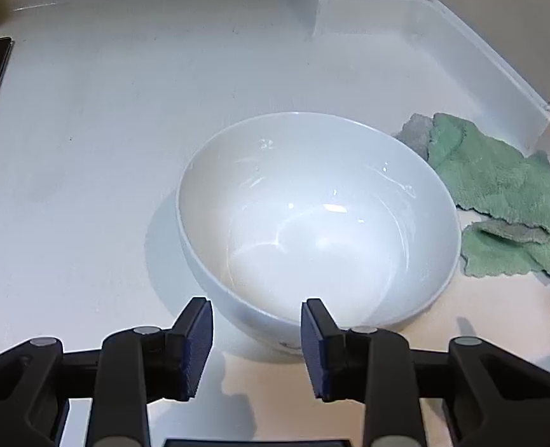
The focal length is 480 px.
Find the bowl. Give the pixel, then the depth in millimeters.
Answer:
(319, 223), 326 millimeters

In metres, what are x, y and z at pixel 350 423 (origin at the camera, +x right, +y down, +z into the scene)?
(0.044, 0.115, 0.253)

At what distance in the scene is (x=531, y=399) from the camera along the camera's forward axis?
0.074 metres

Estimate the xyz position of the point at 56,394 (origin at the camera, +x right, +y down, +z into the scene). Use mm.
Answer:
(-43, 34, 83)

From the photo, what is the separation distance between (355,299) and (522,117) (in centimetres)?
27.1

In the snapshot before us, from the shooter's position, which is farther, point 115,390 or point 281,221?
point 281,221

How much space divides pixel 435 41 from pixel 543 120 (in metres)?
0.191

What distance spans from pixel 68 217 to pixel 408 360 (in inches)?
11.81

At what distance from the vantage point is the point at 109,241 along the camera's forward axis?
31.8cm

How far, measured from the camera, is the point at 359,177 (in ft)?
1.065

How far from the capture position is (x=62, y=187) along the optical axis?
0.347 m

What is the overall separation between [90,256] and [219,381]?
12.5 centimetres

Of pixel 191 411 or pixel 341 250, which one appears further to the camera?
pixel 341 250

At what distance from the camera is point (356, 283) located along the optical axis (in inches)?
11.84

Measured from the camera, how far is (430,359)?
9.4 centimetres

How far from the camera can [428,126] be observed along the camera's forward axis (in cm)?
38.7

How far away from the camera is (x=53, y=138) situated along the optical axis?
0.382 metres

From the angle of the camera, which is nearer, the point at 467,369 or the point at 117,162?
the point at 467,369

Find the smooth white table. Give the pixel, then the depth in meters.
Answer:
(106, 140), 0.383 meters
